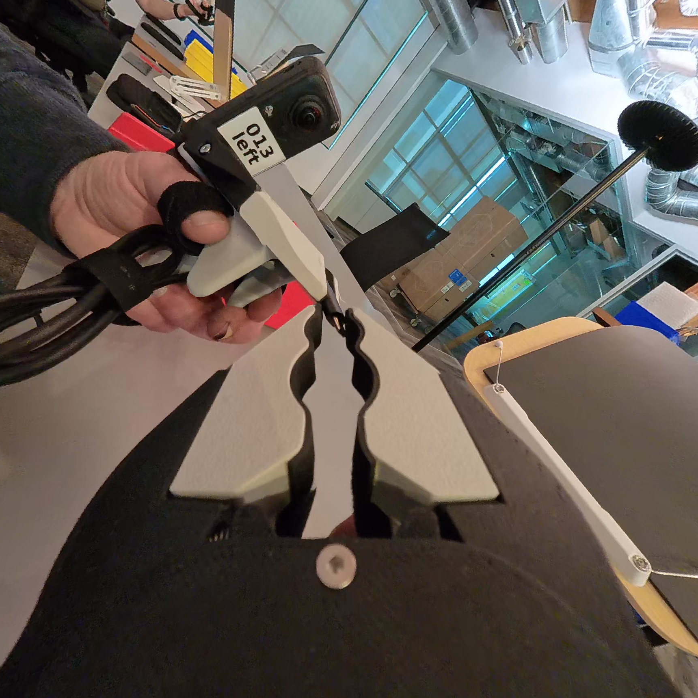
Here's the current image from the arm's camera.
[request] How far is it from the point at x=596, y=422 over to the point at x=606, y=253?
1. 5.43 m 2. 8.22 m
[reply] 1
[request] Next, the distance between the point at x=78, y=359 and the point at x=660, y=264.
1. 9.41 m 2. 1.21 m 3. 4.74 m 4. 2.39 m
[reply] 3
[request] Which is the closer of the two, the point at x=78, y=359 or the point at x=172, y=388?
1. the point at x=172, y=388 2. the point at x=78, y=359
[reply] 2
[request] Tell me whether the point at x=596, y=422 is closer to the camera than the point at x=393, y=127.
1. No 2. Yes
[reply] 2
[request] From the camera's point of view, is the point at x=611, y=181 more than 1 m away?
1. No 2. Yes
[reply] 2
